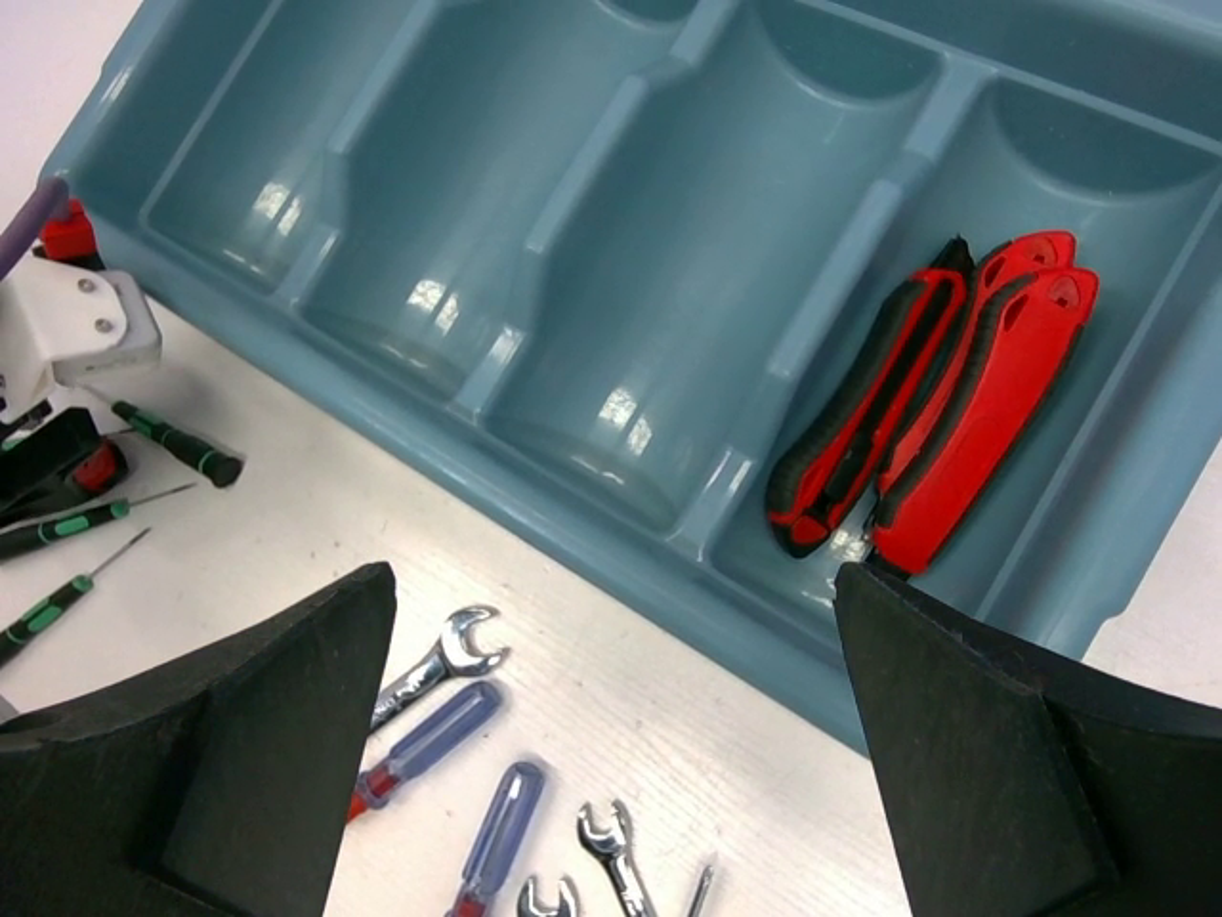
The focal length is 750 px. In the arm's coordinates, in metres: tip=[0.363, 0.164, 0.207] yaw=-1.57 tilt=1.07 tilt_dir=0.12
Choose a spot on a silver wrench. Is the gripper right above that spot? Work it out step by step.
Silver wrench: pixel (451, 658)
Where the gripper would land: (692, 600)
Gap right in the picture ≈ -0.135 m
Gap up in the picture ≈ -0.023 m
Picture right, in the arm's axes = (cos(yaw), sin(yaw)) = (cos(-1.57), sin(-1.57)) = (0.001, -1.000)
Picture up, in the arm's axes = (-sin(yaw), cos(yaw)) = (1.000, 0.001)
Move = gap right × picture right + gap up × picture up = -0.135 × (0.001, -1.000) + (-0.023) × (1.000, 0.001) = (-0.023, 0.135) m
Target = tip + move = (0.363, 0.164) + (-0.023, 0.135) = (0.340, 0.299) m
Distance to move = √((-0.023)² + 0.135²) = 0.137 m
Lined up (within 0.02 m)? 0.137 ≥ 0.02, so no
